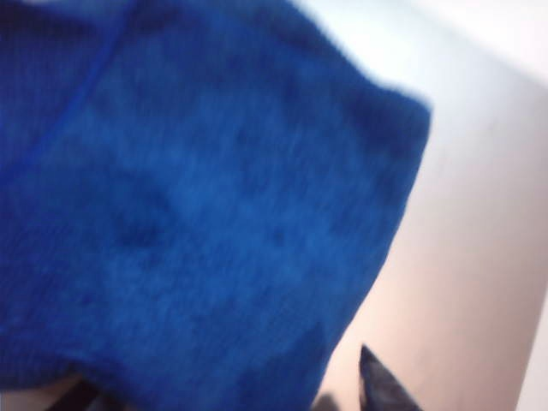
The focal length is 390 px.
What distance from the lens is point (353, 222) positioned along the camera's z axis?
14.1 cm

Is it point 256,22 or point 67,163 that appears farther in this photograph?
point 256,22

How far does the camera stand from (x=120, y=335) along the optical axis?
109 millimetres

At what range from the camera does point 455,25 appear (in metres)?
0.195

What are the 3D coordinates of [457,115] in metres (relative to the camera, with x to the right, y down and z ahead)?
(0.083, -0.043, 0.185)

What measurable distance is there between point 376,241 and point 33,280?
0.109m

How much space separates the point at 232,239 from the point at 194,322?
28 millimetres

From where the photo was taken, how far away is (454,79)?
18.8 centimetres

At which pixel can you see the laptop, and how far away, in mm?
(479,257), 173 mm

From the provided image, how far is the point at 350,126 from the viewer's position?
0.489 feet

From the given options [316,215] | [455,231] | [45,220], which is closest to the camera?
[45,220]

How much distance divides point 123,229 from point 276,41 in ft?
0.284

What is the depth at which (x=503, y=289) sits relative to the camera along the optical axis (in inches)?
6.81

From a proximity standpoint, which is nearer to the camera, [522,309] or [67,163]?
[67,163]

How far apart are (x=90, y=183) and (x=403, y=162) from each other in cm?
11.2

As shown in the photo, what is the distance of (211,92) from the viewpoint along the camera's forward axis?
0.462 ft

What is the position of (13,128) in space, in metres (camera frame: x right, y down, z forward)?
(-0.082, -0.024, 0.119)

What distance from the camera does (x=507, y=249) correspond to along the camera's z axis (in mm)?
177
